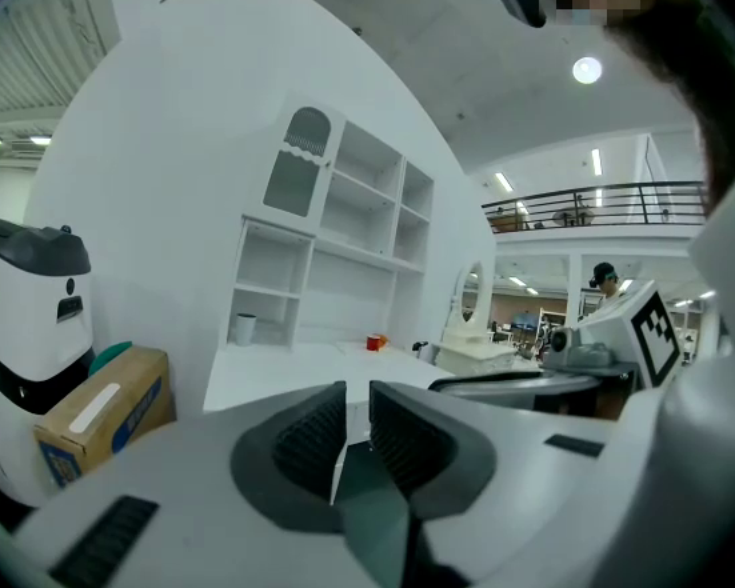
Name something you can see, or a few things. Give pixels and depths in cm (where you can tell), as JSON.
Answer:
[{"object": "red cup", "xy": [376, 342], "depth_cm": 110.5}, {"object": "small mirror stand", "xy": [472, 307]}, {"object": "desk", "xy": [288, 368], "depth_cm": 65.8}]

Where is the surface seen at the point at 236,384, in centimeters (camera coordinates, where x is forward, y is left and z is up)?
(46.5, 35.2, -25.4)

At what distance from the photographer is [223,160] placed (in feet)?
2.295

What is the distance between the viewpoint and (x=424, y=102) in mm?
3579

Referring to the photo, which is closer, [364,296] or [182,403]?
[182,403]

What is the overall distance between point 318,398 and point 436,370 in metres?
1.008

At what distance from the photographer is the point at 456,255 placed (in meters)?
1.800

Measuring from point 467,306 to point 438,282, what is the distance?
71.9 centimetres

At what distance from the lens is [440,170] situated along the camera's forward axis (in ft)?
5.268

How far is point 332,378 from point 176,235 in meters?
0.889

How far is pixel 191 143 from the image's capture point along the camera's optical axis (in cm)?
59.7

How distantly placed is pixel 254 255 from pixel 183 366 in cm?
62.1

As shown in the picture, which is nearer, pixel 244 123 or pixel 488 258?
pixel 244 123

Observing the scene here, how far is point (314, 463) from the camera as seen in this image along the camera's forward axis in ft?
0.247

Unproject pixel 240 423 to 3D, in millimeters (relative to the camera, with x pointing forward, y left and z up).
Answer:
(61, 46, -49)

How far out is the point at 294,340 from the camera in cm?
78.4

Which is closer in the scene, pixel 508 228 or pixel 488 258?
pixel 488 258

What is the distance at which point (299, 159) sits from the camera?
2.261 ft
